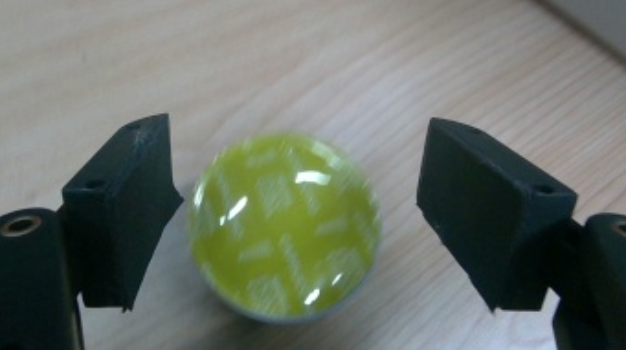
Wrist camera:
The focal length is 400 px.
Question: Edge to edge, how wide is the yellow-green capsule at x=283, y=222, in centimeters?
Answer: 5.1

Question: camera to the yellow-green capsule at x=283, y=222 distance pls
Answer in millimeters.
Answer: 108

